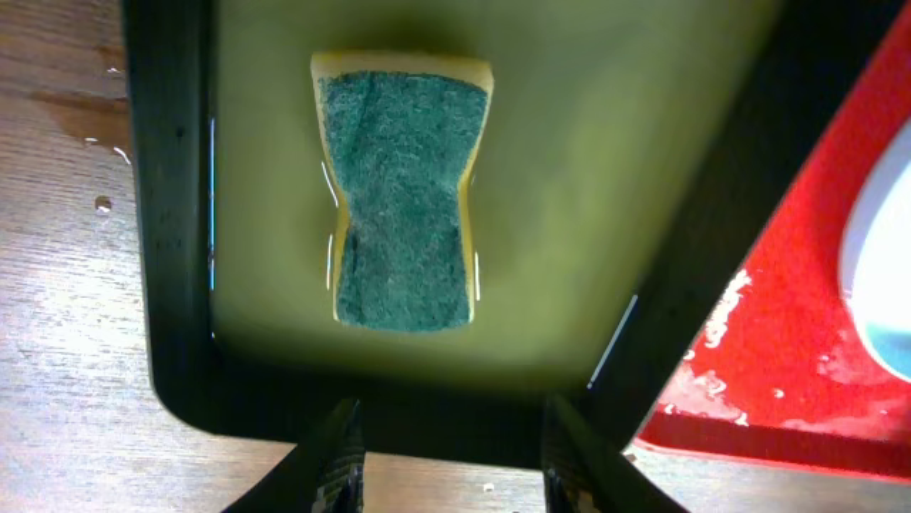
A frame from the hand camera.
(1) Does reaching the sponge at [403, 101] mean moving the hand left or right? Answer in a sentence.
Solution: The sponge at [403, 101] is positioned to the gripper's left.
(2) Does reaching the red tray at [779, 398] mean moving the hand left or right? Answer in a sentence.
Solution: The red tray at [779, 398] is positioned to the gripper's right.
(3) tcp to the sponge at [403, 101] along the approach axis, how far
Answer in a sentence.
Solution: The forward distance from the fingertips along the gripper's axis to the sponge at [403, 101] is 2.8 in.
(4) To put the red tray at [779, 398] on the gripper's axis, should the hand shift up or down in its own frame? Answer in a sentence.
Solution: To aim directly at the red tray at [779, 398], the end effector must shift, in its own frame, down.
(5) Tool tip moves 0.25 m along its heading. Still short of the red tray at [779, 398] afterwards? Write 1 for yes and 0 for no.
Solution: 0
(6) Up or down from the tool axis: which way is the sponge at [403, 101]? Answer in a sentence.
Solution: In the gripper frame, the vertical direction toward the sponge at [403, 101] is up.
